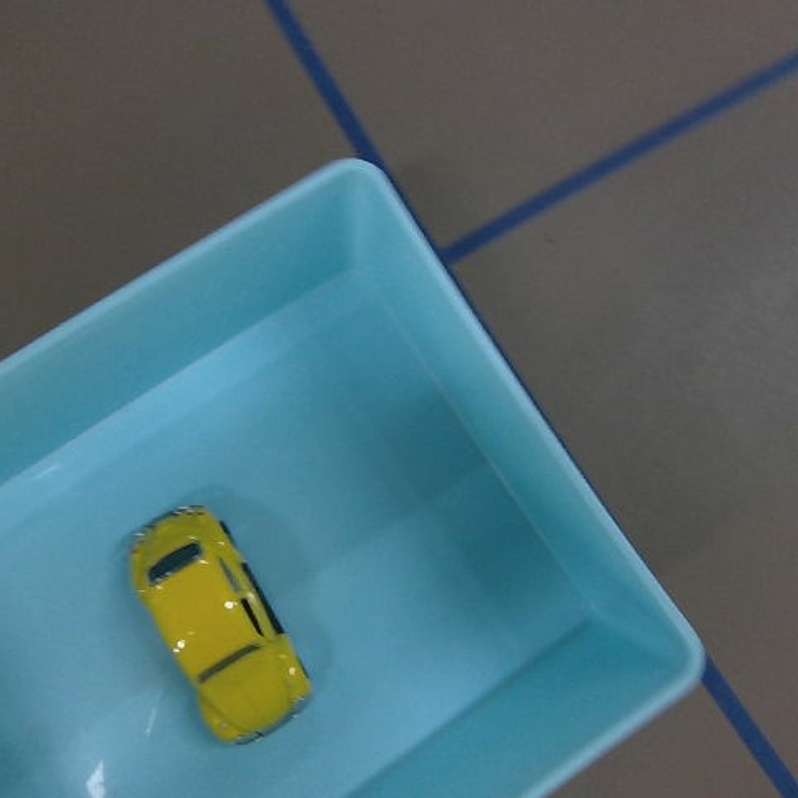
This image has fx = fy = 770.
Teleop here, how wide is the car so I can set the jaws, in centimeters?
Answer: 4.6
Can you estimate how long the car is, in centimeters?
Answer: 10.9
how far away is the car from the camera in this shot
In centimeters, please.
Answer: 34.4
